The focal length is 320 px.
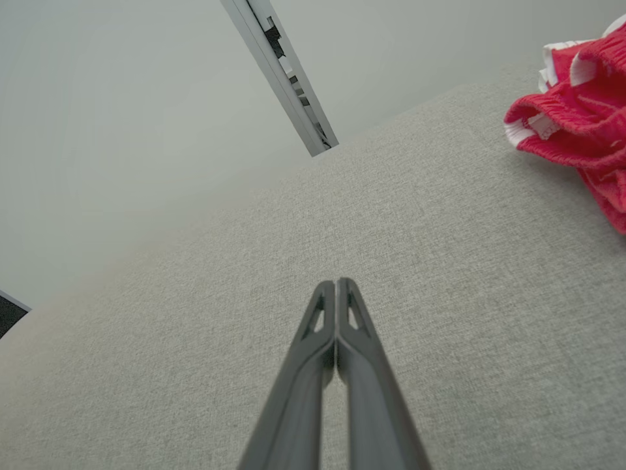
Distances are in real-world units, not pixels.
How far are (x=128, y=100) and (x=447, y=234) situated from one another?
0.590 metres

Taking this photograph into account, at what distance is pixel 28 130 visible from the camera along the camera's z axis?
58.5 centimetres

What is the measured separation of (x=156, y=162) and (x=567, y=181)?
65.4cm

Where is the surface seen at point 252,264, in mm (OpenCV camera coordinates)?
(-49, 24, 266)

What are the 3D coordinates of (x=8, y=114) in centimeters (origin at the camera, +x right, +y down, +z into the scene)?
(-53.4, -21.1, 56.5)

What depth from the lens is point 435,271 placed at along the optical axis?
0.573 ft

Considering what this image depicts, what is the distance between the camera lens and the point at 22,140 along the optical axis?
23.47 inches

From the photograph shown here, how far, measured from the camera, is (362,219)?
238mm

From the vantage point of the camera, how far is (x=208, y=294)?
0.267 meters

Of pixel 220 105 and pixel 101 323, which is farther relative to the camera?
pixel 220 105

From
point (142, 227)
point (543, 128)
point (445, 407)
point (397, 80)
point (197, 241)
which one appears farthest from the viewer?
point (142, 227)

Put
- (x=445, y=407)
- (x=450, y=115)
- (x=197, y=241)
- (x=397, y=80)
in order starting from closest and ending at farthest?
(x=445, y=407) → (x=450, y=115) → (x=197, y=241) → (x=397, y=80)

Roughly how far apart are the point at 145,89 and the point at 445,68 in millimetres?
509

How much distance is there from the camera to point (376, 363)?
2.72 inches

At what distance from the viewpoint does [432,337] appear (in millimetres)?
150

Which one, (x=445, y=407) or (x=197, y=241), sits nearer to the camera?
(x=445, y=407)

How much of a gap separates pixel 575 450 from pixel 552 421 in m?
0.010

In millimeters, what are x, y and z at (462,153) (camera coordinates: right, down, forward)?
(115, -63, 239)

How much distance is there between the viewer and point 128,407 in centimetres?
22.1

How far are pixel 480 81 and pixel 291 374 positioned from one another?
0.375 m

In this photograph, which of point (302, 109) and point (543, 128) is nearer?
point (543, 128)

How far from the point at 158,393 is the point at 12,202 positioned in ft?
2.389

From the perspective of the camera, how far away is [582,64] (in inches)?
6.26
